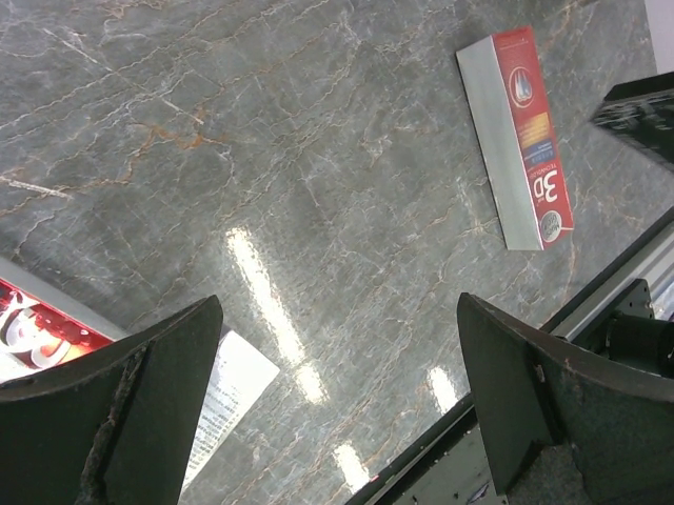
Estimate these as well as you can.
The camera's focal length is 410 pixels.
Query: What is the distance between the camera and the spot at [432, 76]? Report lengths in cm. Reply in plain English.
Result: Roughly 36.1 cm from the viewpoint.
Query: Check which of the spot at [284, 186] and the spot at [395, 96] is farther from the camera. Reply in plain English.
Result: I'd go with the spot at [395, 96].
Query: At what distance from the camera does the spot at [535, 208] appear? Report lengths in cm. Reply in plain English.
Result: Somewhere near 37.7 cm.
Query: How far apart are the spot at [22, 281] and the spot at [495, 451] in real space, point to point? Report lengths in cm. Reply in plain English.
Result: About 21.2 cm, straight-line.
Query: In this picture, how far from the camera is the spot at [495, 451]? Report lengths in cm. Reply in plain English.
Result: 11.3 cm, roughly.
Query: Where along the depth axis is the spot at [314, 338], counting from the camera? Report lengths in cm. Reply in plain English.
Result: The depth is 31.0 cm.
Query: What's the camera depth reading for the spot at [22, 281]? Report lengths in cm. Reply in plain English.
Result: Around 19.1 cm.
